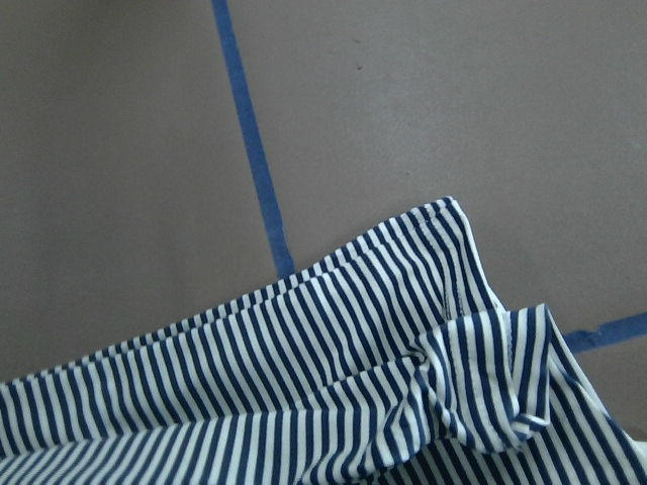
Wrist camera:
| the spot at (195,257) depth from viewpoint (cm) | 24.4 |
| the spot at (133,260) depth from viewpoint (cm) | 24.5 |
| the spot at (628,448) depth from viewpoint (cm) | 17.9 |
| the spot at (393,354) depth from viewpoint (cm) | 21.3 |
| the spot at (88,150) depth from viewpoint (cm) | 27.1 |
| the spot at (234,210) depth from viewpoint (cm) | 25.2 |
